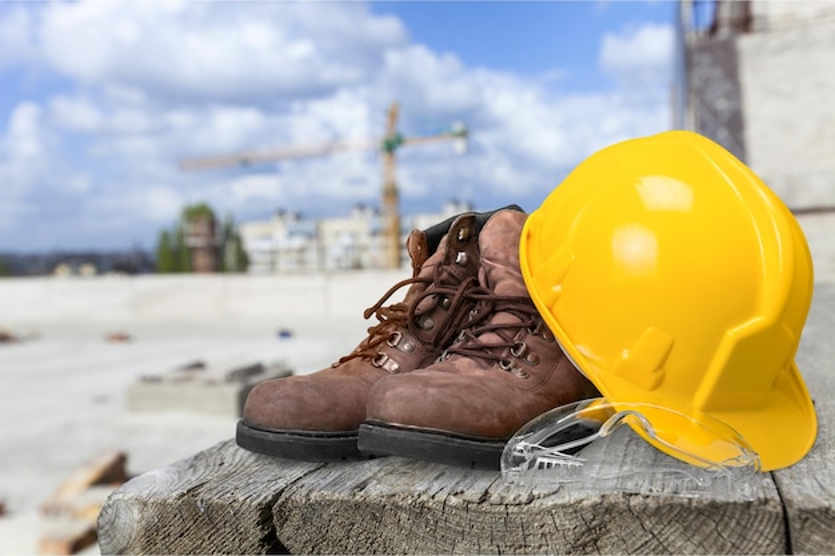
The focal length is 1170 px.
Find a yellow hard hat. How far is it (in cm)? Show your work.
Position in the image: (678, 288)
Edges: (579, 166), (811, 446)
Apparent size = √((811 − 579)² + (446 − 166)²) = 364 px
Actual size ≈ 30.1 cm
Distance from the camera = focal length × actual size ÷ apparent size = 1170 × 30.1 ÷ 364 = 96.8 cm
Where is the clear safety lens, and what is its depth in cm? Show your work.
Position in the image: (656, 426)
Edges: (507, 444), (758, 460)
Apparent size = √((758 − 507)² + (460 − 444)²) = 252 px
Actual size ≈ 19.9 cm
Distance from the camera = focal length × actual size ÷ apparent size = 1170 × 19.9 ÷ 252 = 92.4 cm
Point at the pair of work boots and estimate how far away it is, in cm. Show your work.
Position in the image: (428, 363)
Edges: (255, 451), (530, 302)
Apparent size = √((530 − 255)² + (451 − 302)²) = 313 px
Actual size ≈ 27.2 cm
Distance from the camera = focal length × actual size ÷ apparent size = 1170 × 27.2 ÷ 313 = 101.7 cm
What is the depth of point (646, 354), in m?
0.966
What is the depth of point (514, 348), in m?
1.020
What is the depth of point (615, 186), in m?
0.992
